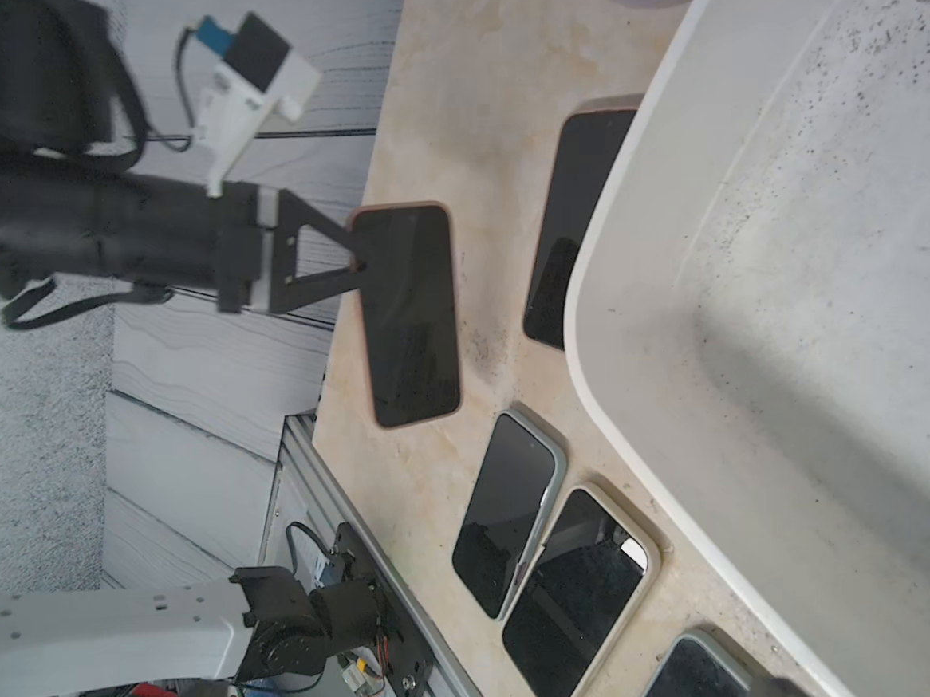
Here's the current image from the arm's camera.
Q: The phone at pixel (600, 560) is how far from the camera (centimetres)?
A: approximately 34.8 centimetres
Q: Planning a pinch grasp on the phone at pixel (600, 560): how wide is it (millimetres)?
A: approximately 76 millimetres
